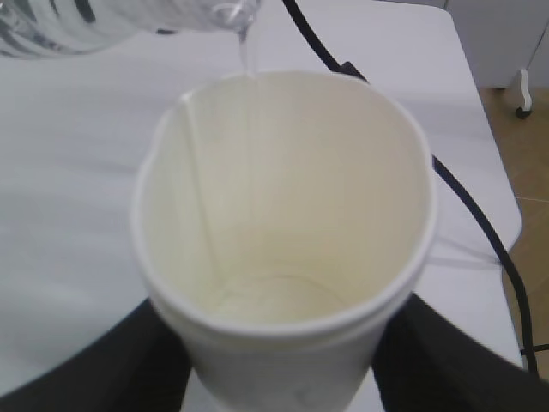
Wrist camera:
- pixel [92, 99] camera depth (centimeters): 36.3
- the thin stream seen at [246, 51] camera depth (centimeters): 42.6
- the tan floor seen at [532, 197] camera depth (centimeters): 125.9
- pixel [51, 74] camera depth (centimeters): 39.2
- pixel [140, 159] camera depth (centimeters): 30.8
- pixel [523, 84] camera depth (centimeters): 150.2
